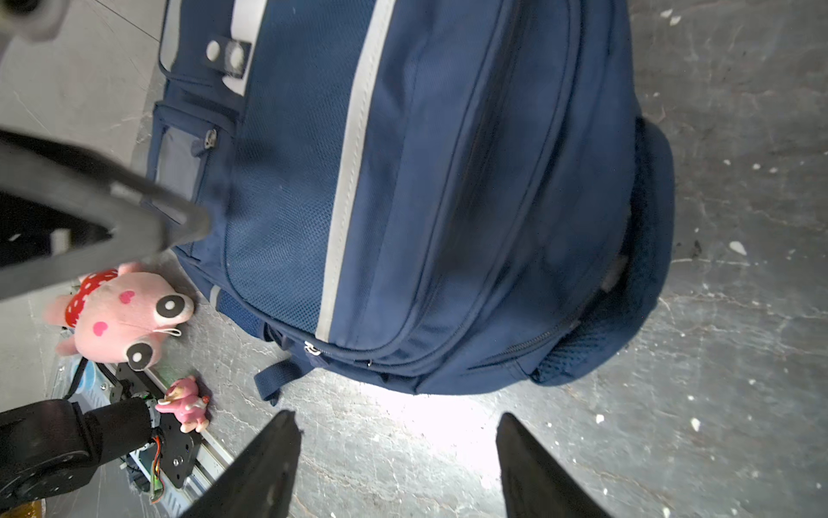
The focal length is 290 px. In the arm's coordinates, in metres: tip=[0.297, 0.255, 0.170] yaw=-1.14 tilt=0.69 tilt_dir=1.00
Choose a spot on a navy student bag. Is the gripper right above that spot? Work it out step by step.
Navy student bag: at (424, 162)
Going straight down, the gripper lands at: (450, 365)
Error right in the image ≈ 0.000 m
Error up in the image ≈ 0.094 m
Image right, in the arm's axes = (cos(yaw), sin(yaw)) = (cos(-1.14), sin(-1.14)) = (0.418, -0.909)
Image up, in the arm's axes = (-sin(yaw), cos(yaw)) = (0.909, 0.418)
Move = error right × image right + error up × image up = 0.000 × (0.418, -0.909) + 0.094 × (0.909, 0.418) = (0.085, 0.039) m
New position = tip + move = (0.297, 0.255) + (0.085, 0.039) = (0.382, 0.294) m
Length of the move = √(0.085² + 0.039²) = 0.094 m
Lined up (within 0.02 m)? 0.094 ≥ 0.02, so no
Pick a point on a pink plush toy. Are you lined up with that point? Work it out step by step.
Pink plush toy: at (125, 310)
Going straight down, the gripper lands at: (450, 365)
Error right in the image ≈ -0.386 m
Error up in the image ≈ 0.019 m
Image right, in the arm's axes = (cos(yaw), sin(yaw)) = (cos(-1.14), sin(-1.14)) = (0.418, -0.909)
Image up, in the arm's axes = (-sin(yaw), cos(yaw)) = (0.909, 0.418)
Move = error right × image right + error up × image up = -0.386 × (0.418, -0.909) + 0.019 × (0.909, 0.418) = (-0.144, 0.359) m
New position = tip + move = (0.297, 0.255) + (-0.144, 0.359) = (0.153, 0.614) m
Length of the move = √((-0.144)² + 0.359²) = 0.387 m
Lined up (within 0.02 m)? 0.387 ≥ 0.02, so no
